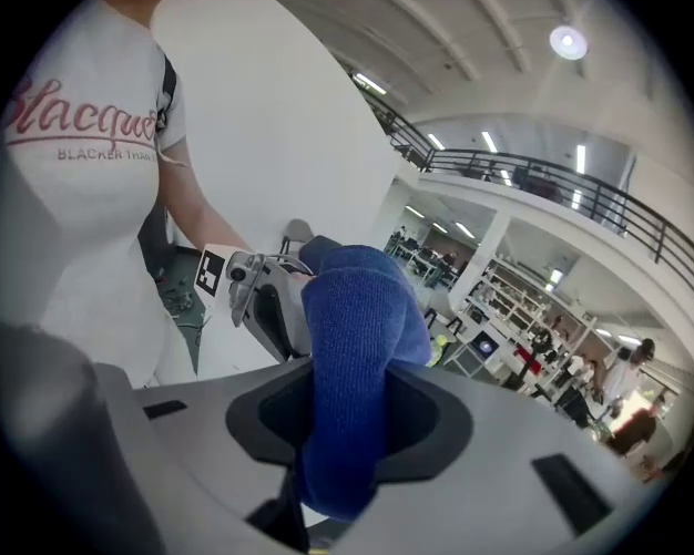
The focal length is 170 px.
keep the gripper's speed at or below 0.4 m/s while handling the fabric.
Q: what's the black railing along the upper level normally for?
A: stopping people from falling
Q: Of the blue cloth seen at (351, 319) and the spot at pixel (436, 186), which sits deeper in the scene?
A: the spot at pixel (436, 186)
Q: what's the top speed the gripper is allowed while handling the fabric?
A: the gripper can go at most 0.4 m/s.
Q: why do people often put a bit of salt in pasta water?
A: it seasons the pasta as it cooks.
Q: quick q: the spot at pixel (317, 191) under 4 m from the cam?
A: yes
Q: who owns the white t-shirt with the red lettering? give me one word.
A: unknown
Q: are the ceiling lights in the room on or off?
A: they're on
